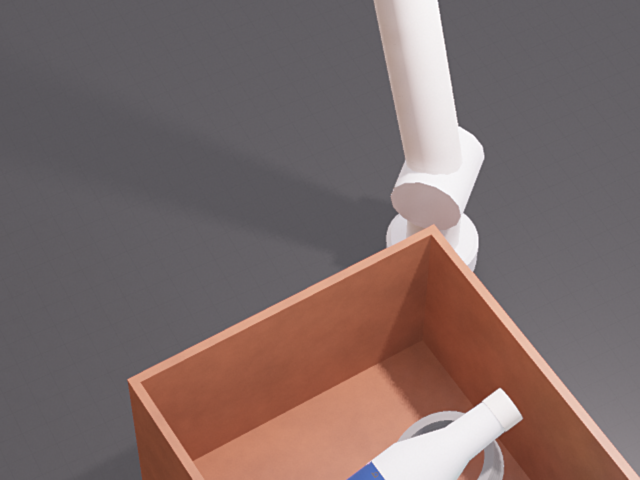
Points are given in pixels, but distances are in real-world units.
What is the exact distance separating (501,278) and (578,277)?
74 mm

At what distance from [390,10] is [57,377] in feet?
1.58

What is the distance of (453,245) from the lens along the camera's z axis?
179.4 cm

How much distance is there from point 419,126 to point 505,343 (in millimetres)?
202

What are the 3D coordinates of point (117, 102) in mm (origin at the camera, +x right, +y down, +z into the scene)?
(-207, -140, 1955)

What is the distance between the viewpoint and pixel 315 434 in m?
1.72

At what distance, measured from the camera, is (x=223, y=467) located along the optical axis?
170.3cm

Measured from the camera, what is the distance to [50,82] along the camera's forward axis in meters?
1.97

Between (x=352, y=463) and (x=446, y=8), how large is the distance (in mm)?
562

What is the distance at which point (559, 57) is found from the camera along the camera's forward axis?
1992 millimetres

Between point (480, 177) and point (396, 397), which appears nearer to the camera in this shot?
point (396, 397)

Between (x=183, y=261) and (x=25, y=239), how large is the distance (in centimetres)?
15.6

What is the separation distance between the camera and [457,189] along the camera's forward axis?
5.585 ft

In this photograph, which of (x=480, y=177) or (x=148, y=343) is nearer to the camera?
(x=148, y=343)

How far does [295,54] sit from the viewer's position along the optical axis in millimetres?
1994

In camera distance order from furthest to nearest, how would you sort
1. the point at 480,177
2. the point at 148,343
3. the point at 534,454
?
1. the point at 480,177
2. the point at 148,343
3. the point at 534,454

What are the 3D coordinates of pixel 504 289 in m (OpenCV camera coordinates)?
(0.175, 0.047, 1.820)

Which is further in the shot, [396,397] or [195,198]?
[195,198]

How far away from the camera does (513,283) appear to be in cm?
182.4

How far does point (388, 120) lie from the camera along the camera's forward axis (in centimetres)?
194.2

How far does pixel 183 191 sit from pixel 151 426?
0.39 meters

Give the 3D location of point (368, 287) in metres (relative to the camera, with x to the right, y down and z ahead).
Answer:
(0.042, 0.041, 1.654)

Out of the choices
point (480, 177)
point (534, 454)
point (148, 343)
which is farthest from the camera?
point (480, 177)
